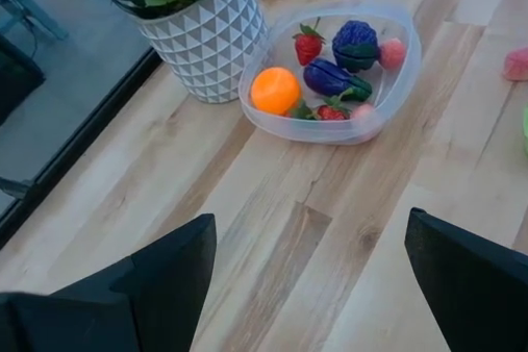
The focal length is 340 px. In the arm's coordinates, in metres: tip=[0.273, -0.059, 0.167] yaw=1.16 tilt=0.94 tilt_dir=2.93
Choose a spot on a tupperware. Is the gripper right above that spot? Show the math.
Tupperware: pixel (388, 18)
Spot straight below the gripper: (354, 315)
Offset right in the image ≈ 0.070 m
Offset up in the image ≈ 0.265 m
Image right, in the arm's axes = (cos(yaw), sin(yaw)) = (cos(1.16), sin(1.16)) = (0.399, 0.917)
Image up, in the arm's axes = (-sin(yaw), cos(yaw)) = (-0.917, 0.399)
Move = offset right * image right + offset up * image up = 0.070 * (0.399, 0.917) + 0.265 * (-0.917, 0.399) = (-0.215, 0.170) m
Goal = tip + move = (0.273, -0.059) + (-0.215, 0.170) = (0.058, 0.111) m
Length of the move = sqrt((-0.215)^2 + 0.170^2) = 0.274 m
Lined up (within 0.02 m)? 0.274 >= 0.02, so no
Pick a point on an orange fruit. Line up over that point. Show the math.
Orange fruit: pixel (275, 88)
Spot straight below the gripper: (354, 315)
Offset right in the image ≈ -0.050 m
Offset up in the image ≈ 0.205 m
Image right, in the arm's axes = (cos(yaw), sin(yaw)) = (cos(1.16), sin(1.16)) = (0.399, 0.917)
Image up, in the arm's axes = (-sin(yaw), cos(yaw)) = (-0.917, 0.399)
Move = offset right * image right + offset up * image up = -0.050 * (0.399, 0.917) + 0.205 * (-0.917, 0.399) = (-0.208, 0.036) m
Goal = tip + move = (0.273, -0.059) + (-0.208, 0.036) = (0.065, -0.023) m
Length of the move = sqrt((-0.208)^2 + 0.036^2) = 0.211 m
Lined up to begin with (within 0.02 m)? 0.211 >= 0.02, so no
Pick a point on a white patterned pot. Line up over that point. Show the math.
White patterned pot: pixel (203, 39)
Spot straight below the gripper: (354, 315)
Offset right in the image ≈ -0.116 m
Offset up in the image ≈ 0.253 m
Image right, in the arm's axes = (cos(yaw), sin(yaw)) = (cos(1.16), sin(1.16)) = (0.399, 0.917)
Image up, in the arm's axes = (-sin(yaw), cos(yaw)) = (-0.917, 0.399)
Move = offset right * image right + offset up * image up = -0.116 * (0.399, 0.917) + 0.253 * (-0.917, 0.399) = (-0.278, -0.005) m
Goal = tip + move = (0.273, -0.059) + (-0.278, -0.005) = (-0.005, -0.064) m
Length of the move = sqrt((-0.278)^2 + (-0.005)^2) = 0.278 m
Lined up to begin with (within 0.02 m)? 0.278 >= 0.02, so no
